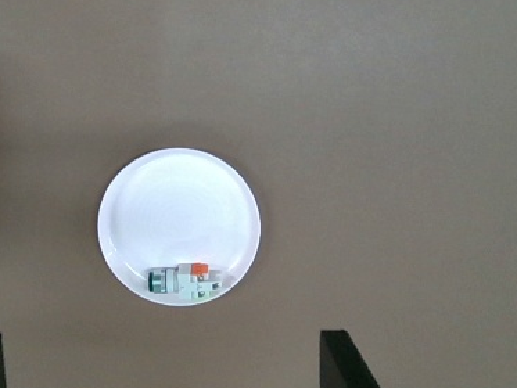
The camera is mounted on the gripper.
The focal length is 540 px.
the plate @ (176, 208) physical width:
7.2 in.
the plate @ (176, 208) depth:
24.2 in.
